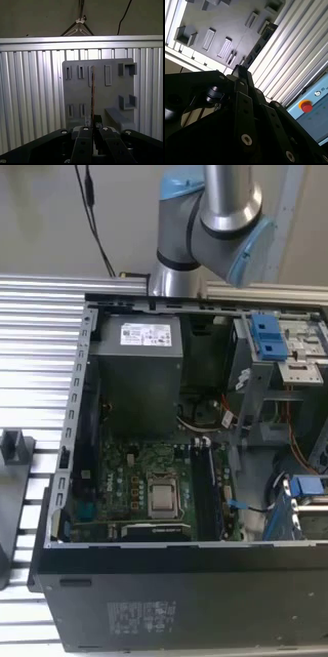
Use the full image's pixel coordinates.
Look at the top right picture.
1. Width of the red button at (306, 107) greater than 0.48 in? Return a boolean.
True
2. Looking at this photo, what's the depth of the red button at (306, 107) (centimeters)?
About 38.0 cm
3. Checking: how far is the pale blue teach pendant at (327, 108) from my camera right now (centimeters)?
About 41.2 cm
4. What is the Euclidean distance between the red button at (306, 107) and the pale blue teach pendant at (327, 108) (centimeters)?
About 8.8 cm
